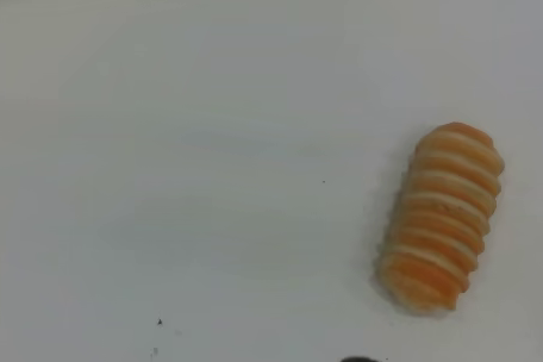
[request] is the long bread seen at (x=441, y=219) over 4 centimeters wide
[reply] Yes.
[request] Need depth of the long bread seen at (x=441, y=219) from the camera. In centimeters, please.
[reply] 48.3 centimeters.
